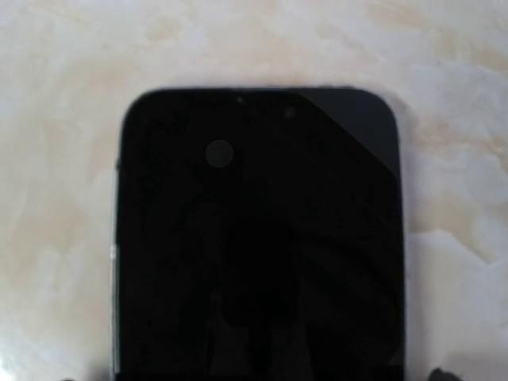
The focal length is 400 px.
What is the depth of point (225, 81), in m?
0.111
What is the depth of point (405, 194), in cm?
10.5
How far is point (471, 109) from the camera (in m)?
0.110
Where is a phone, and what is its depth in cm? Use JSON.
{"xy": [259, 255], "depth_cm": 9.3}
